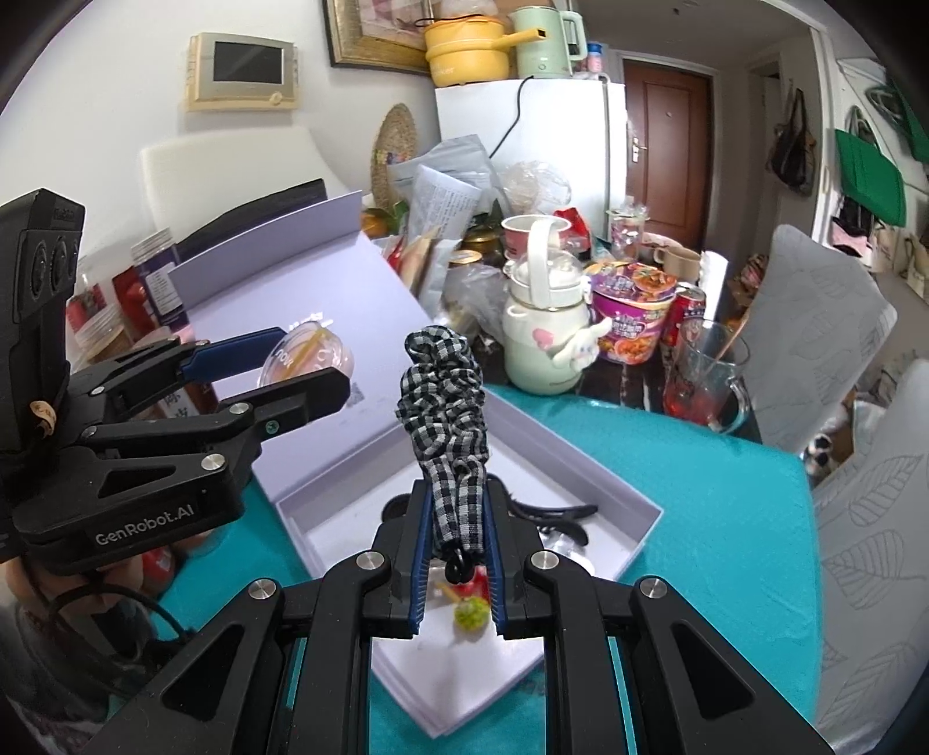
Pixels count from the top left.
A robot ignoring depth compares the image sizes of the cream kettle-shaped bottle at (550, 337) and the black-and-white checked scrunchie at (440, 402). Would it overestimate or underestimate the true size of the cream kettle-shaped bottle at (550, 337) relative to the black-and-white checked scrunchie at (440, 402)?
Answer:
underestimate
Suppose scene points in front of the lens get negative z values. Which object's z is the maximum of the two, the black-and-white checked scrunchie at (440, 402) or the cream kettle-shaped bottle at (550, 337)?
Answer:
the black-and-white checked scrunchie
